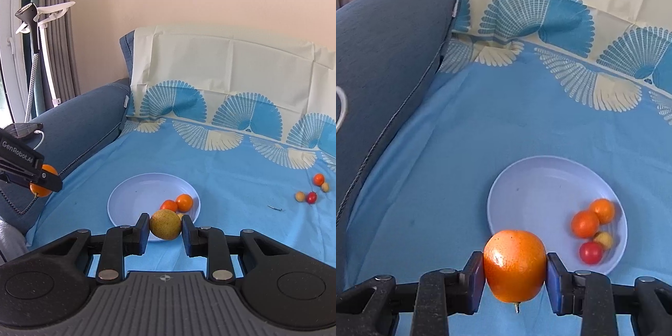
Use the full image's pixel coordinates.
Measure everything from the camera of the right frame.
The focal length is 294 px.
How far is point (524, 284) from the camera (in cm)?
12.6
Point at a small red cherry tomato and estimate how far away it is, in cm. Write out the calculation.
Pixel: (591, 252)
Endpoints: (585, 264), (595, 242)
Size in the image = √((595 − 585)² + (264 − 242)²) = 24 px
Physical size ≈ 3.1 cm
Depth = focal length × physical size / size in the image = 294 × 3.1 / 24 = 38.0 cm
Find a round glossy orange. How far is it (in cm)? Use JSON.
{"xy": [515, 266], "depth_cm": 12.6}
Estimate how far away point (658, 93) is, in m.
0.64
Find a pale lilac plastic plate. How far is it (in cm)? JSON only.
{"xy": [524, 185], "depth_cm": 41.7}
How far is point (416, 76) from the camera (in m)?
0.45
